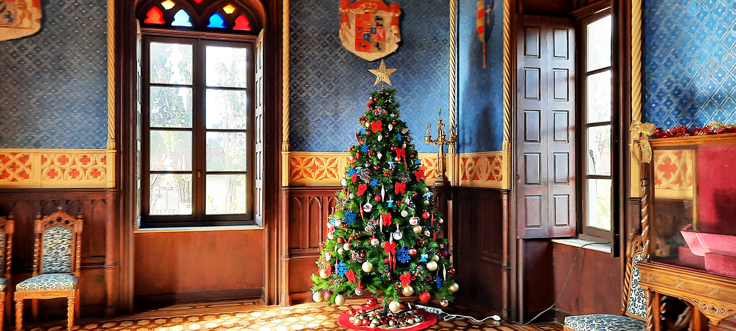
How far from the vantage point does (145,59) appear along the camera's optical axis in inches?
230

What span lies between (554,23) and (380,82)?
6.05 ft

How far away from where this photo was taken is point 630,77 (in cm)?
401

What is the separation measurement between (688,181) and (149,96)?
510 centimetres

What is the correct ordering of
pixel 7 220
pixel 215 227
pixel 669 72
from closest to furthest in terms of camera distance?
pixel 669 72 < pixel 7 220 < pixel 215 227

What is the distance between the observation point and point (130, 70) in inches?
214

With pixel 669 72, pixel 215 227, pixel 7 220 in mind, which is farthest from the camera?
pixel 215 227

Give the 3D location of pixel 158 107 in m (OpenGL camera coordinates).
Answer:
(-2.31, 0.64, -5.90)

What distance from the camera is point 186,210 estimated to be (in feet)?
19.6

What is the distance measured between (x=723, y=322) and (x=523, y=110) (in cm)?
253

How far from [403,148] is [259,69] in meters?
2.03

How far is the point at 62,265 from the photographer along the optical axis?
16.2 ft

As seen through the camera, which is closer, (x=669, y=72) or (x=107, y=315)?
(x=669, y=72)

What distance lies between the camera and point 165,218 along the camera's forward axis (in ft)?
19.4

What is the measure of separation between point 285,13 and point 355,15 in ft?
2.57

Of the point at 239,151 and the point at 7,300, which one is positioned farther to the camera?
the point at 239,151

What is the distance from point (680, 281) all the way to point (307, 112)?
3.97 meters

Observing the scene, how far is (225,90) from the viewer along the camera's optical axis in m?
6.11

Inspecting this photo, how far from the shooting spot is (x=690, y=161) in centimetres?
293

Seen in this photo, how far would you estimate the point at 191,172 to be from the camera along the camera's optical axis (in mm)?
5974

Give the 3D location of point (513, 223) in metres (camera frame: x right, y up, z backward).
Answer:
(1.39, -0.55, -5.22)

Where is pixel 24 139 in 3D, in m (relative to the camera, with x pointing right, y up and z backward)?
(-3.31, 0.25, -5.10)
